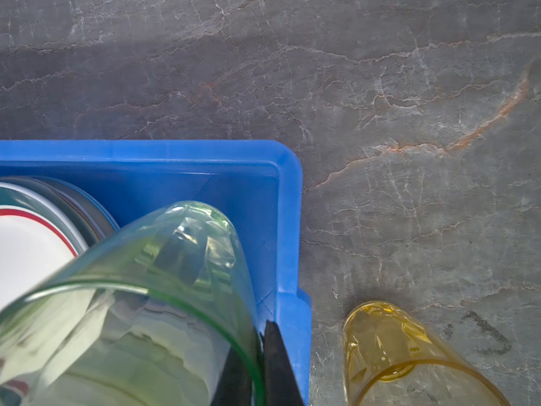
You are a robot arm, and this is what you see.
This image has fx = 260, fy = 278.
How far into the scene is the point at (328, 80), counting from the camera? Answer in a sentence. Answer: It's 0.220 meters away.
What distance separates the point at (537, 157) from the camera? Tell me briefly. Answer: Looks like 0.211 meters.
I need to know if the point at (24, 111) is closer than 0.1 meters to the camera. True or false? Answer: false
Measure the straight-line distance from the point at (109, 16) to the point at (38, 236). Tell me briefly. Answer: Straight line: 0.204 meters.
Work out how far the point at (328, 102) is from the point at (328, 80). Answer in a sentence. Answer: It comes to 0.018 meters.
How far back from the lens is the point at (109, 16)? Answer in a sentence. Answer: The camera is 0.235 meters from the point at (109, 16).
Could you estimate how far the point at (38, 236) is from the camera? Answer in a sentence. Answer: I'd say 0.213 meters.
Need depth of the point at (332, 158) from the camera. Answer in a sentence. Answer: That's 0.225 meters.
